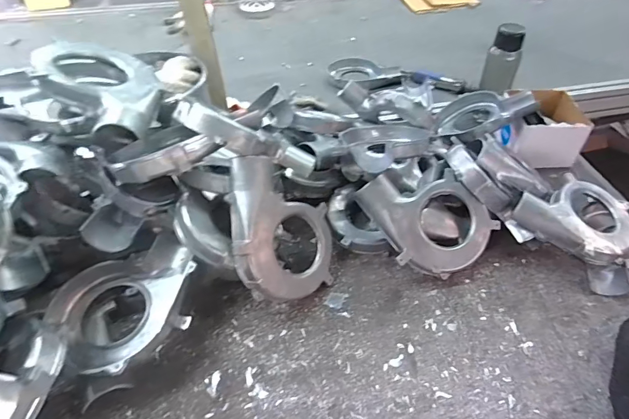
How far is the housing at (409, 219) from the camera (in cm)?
62.4
